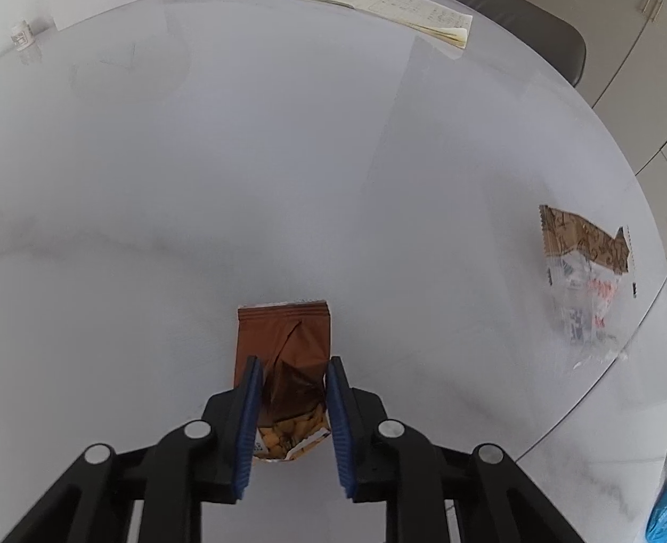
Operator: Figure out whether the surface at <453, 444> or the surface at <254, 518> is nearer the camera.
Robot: the surface at <254, 518>
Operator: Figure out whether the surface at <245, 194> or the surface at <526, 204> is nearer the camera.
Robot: the surface at <245, 194>
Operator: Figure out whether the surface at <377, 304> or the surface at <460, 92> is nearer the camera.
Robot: the surface at <377, 304>
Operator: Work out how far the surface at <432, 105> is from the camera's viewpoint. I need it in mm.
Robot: 247 mm
